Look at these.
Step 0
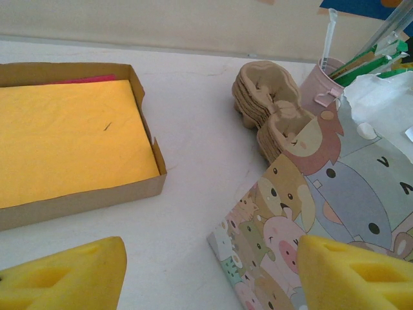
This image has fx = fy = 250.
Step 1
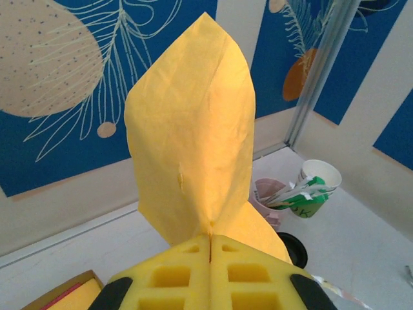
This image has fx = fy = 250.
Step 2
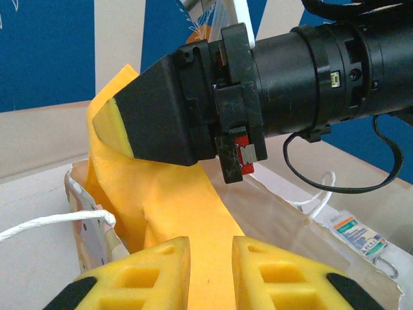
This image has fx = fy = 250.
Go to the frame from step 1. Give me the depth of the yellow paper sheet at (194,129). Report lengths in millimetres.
99 mm
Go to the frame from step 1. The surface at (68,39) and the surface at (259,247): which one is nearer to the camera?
the surface at (259,247)
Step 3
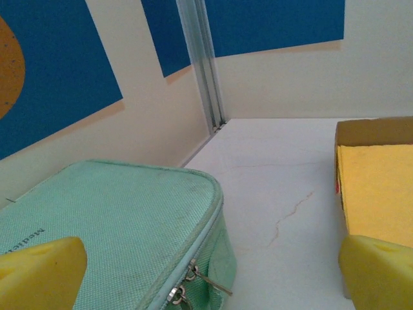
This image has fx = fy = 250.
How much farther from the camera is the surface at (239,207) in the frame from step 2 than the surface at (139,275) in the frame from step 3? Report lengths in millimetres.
93 mm
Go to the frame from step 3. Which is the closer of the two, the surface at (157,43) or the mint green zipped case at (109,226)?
the mint green zipped case at (109,226)
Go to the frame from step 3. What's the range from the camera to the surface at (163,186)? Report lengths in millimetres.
216 mm
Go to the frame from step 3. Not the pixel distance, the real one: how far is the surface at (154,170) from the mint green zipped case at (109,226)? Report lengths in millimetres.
70 mm
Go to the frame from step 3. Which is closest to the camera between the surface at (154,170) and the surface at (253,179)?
the surface at (154,170)
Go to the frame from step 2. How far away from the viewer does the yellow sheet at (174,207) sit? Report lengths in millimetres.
165 mm
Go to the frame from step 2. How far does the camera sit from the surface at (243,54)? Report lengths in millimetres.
100 mm
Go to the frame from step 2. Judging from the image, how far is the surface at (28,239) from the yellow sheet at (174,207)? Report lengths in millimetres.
381 mm
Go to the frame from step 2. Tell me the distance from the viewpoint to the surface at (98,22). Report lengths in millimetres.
526 mm
